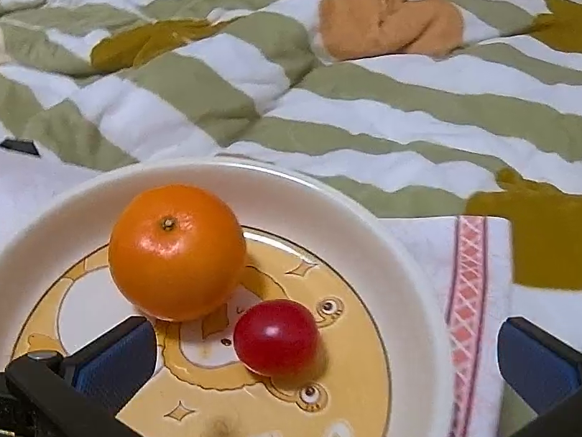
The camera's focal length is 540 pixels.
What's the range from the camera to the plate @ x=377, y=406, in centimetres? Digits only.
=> 20.1
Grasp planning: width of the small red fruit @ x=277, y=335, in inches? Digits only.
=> 1.3
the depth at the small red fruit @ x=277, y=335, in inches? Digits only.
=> 7.8
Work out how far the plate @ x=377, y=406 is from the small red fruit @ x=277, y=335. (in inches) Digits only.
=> 1.9
